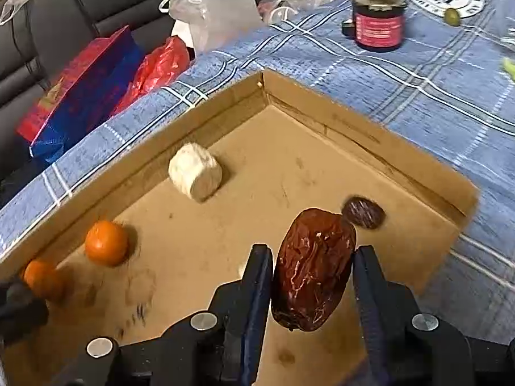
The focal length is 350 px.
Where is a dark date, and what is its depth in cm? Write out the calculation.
Position in the image: (363, 212)
Edges: (344, 203), (382, 222)
Span in pixels = √((382 - 344)² + (222 - 203)²) = 42 px
Real span ≈ 2.7 cm
Depth = focal length × real span / span in pixels = 350 × 2.7 / 42 = 22.5 cm
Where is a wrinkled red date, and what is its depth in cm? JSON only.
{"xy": [312, 273], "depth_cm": 10.5}
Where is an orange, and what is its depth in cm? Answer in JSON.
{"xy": [107, 239], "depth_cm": 20.2}
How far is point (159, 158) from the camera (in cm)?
25.6
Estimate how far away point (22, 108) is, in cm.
75.2
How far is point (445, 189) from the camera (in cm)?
20.5
